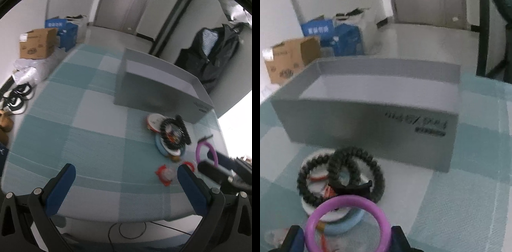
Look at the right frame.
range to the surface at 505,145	20.0 centimetres
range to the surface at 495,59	108.7 centimetres
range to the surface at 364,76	26.0 centimetres
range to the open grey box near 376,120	17.1 centimetres
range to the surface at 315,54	99.6 centimetres
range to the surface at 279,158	21.3 centimetres
